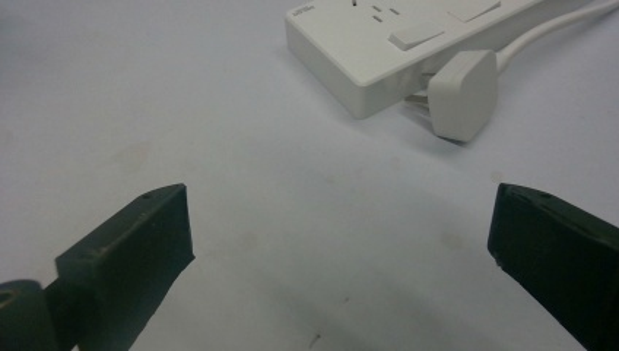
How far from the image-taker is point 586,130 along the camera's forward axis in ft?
0.527

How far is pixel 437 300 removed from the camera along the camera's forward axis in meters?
0.123

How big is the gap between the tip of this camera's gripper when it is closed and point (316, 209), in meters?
0.038

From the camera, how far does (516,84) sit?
183mm

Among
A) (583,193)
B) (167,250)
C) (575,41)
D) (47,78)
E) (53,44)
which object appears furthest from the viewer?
(53,44)

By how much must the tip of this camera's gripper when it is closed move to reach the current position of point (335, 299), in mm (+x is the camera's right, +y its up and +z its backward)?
(2, -43, -14)

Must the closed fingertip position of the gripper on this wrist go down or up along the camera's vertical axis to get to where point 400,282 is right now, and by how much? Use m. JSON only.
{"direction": "down", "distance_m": 0.037}

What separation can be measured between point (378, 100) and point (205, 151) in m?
0.099

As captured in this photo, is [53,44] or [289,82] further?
[53,44]

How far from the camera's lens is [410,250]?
134mm

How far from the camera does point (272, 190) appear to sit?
0.515ft

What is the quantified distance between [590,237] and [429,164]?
9.6 cm

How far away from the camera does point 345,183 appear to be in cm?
15.6

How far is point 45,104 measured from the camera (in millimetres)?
209

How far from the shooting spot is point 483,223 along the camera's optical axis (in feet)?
0.454

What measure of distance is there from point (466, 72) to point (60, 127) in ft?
0.758

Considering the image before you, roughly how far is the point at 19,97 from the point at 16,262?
0.133 meters

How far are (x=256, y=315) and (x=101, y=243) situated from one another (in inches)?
3.10

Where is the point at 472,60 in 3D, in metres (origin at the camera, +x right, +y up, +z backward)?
(0.075, 0.053, -0.145)

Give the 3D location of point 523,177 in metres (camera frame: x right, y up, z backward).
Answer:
(0.101, -0.001, -0.149)

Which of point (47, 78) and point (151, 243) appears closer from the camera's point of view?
point (151, 243)

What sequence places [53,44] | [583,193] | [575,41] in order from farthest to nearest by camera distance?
[53,44] → [575,41] → [583,193]

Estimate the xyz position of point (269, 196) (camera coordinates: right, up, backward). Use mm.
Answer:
(-19, -11, -155)

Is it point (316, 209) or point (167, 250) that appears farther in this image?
point (316, 209)

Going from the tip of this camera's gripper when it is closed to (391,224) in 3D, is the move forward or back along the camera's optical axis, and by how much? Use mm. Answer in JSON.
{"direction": "forward", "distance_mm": 29}

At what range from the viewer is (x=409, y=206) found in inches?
5.75

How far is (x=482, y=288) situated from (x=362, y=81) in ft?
0.352
